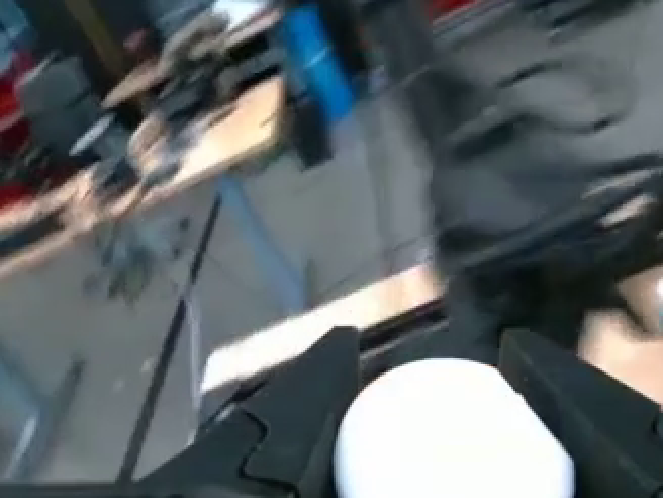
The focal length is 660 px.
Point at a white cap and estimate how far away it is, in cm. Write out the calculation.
Pixel: (453, 474)
Opposite edges: (334, 482), (575, 482)
Apparent size = 575 - 334 = 241 px
Actual size ≈ 2.7 cm
Distance = focal length × actual size / apparent size = 660 × 2.7 / 241 = 7.4 cm
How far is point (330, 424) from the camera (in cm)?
7.6
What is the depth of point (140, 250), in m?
3.569
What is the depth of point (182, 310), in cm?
309.4
